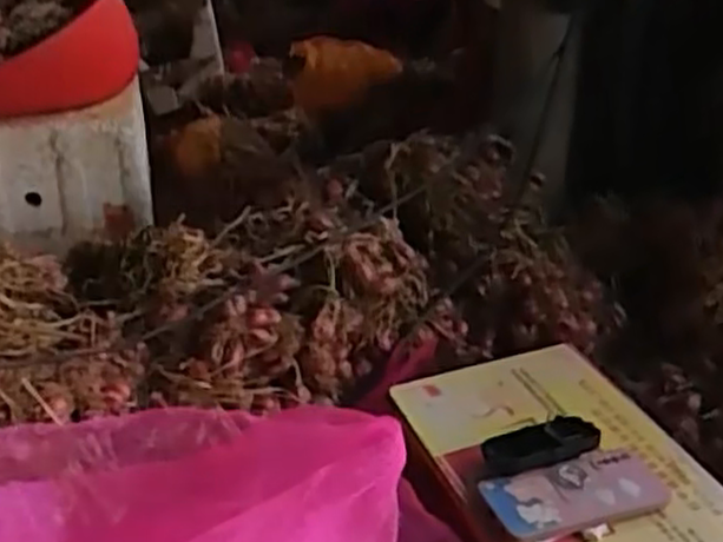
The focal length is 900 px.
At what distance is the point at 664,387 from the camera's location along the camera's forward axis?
3.748 feet

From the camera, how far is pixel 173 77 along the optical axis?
6.545ft

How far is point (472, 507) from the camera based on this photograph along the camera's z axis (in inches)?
32.61

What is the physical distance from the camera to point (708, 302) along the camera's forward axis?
128.0 cm

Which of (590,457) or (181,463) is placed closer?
(181,463)

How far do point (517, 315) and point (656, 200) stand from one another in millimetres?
539

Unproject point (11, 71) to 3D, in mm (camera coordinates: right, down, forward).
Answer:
(-533, -304, 1371)

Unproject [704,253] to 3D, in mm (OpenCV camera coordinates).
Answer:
(474, -23, 1262)

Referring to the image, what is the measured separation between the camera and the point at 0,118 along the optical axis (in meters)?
1.42

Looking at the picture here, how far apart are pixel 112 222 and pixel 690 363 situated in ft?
3.16

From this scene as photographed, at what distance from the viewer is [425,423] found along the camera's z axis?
941 mm

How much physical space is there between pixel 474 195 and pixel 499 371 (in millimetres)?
399

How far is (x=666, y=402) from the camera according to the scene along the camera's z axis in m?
1.12

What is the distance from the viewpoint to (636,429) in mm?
936

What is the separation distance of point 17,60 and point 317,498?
45.83 inches

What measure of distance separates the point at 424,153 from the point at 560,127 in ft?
0.82

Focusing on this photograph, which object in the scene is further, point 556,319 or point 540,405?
point 556,319

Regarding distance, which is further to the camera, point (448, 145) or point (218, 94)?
point (218, 94)

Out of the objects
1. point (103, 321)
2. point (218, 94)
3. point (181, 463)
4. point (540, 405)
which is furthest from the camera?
point (218, 94)

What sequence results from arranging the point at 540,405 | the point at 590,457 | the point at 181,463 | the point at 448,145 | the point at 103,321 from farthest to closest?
the point at 448,145 → the point at 103,321 → the point at 540,405 → the point at 590,457 → the point at 181,463

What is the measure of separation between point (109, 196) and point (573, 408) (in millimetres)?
924

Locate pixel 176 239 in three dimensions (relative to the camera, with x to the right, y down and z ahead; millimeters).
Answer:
(-216, -36, 1049)

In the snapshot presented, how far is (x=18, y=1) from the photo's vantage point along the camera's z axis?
59.34 inches
